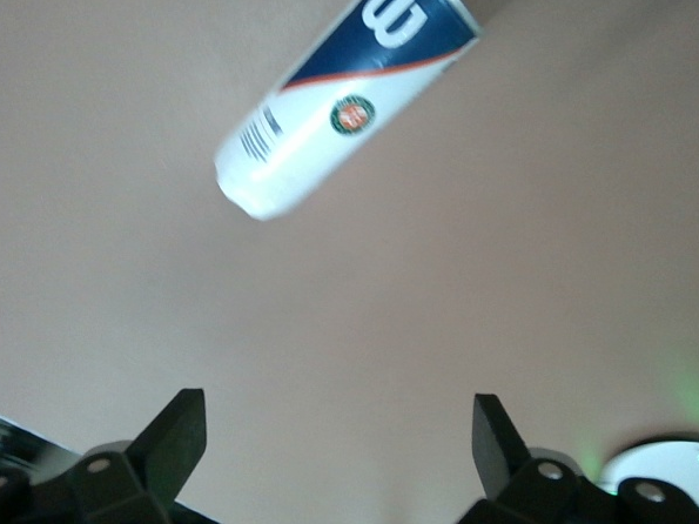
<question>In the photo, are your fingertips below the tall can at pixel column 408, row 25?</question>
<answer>yes</answer>
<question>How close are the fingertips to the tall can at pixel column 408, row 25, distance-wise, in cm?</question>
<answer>21.7</answer>
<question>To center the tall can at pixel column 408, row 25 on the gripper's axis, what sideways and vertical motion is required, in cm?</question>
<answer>right 3.3, up 18.1</answer>
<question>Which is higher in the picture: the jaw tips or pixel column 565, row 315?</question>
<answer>pixel column 565, row 315</answer>
